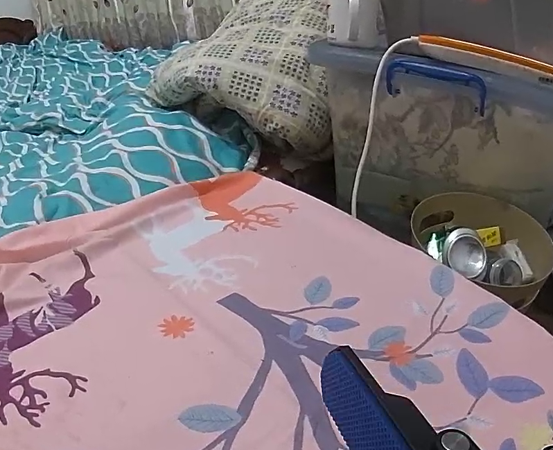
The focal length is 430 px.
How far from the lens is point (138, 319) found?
393 mm

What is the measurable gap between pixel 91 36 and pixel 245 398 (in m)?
2.139

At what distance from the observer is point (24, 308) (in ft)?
1.317

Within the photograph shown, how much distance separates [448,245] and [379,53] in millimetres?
299

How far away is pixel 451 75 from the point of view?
518 mm

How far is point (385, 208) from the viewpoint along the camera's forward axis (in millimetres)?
731

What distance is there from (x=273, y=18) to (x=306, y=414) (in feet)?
2.546

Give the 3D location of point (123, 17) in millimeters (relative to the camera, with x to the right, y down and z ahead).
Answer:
(-642, -963, 1694)

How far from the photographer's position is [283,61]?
74.8 cm

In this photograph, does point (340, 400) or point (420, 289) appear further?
point (420, 289)

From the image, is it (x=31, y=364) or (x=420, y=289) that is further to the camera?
(x=420, y=289)

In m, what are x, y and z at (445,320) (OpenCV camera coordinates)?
(0.168, 0.087, 0.382)

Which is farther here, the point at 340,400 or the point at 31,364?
the point at 31,364

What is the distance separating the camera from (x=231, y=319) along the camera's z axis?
0.392 m

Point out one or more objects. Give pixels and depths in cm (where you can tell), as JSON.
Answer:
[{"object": "pink sheet", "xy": [166, 398], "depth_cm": 30.8}, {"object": "tan bin", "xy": [540, 252]}, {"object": "storage tubs", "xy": [457, 134], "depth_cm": 58.6}]

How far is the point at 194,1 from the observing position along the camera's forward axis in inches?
59.53

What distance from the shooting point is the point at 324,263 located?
472 millimetres

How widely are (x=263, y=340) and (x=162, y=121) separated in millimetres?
616
